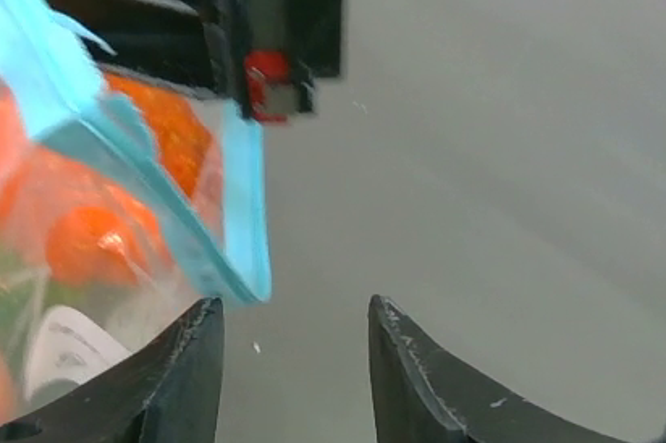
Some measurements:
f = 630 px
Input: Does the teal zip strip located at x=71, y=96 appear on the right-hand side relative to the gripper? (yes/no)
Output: No
